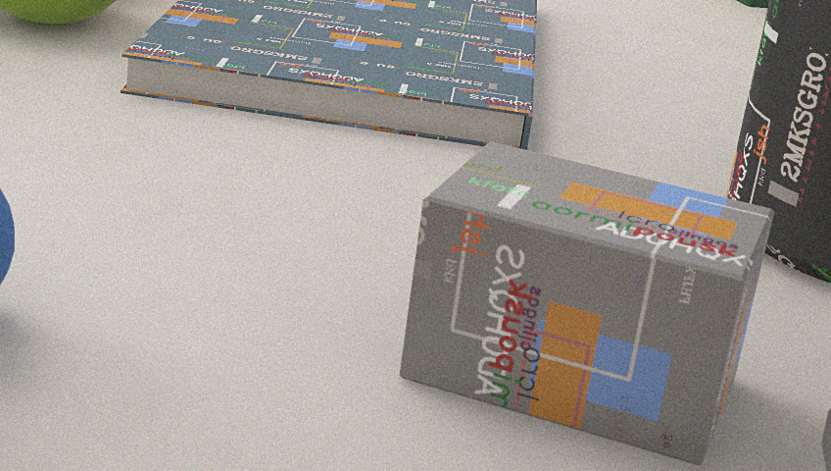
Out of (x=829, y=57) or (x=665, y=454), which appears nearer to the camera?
(x=665, y=454)

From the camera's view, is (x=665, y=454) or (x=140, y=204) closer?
(x=665, y=454)

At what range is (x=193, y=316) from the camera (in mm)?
339

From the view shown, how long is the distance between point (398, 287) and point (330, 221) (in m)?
0.04

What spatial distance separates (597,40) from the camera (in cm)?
62.5

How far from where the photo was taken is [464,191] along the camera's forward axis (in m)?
0.31

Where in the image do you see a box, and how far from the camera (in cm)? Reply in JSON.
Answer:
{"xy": [584, 297], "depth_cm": 30.1}

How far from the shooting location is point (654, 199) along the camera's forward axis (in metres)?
0.32

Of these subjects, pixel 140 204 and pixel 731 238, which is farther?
pixel 140 204

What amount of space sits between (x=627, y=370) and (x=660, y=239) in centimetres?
2.8

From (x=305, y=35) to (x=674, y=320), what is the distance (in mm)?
263

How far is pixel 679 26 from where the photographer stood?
2.197 ft

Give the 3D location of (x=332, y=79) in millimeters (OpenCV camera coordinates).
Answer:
(-28, -52, 479)

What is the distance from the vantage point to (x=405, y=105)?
1.563 feet

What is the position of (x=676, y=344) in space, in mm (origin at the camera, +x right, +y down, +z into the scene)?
(54, 23, 297)

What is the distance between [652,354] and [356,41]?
0.26 metres

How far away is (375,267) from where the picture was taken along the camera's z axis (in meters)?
0.38

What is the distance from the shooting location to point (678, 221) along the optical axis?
31.1 centimetres
